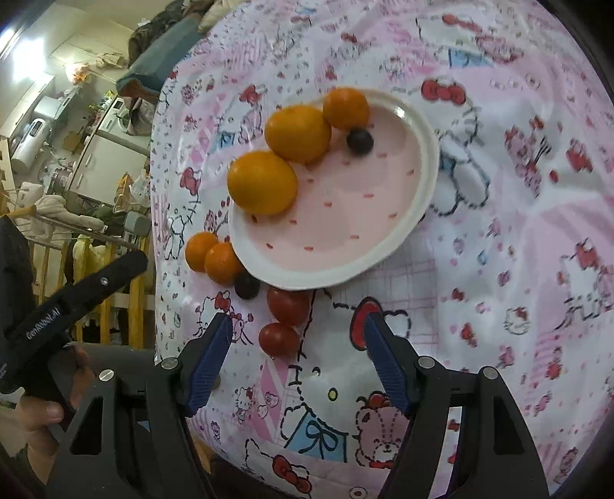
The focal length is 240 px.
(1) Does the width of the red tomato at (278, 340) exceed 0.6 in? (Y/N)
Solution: Y
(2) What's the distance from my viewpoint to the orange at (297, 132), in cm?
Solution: 18.1 cm
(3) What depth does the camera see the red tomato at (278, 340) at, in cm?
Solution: 17.3 cm
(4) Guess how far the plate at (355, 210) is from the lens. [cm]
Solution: 18.1 cm
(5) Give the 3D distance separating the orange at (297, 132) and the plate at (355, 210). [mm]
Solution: 82 mm
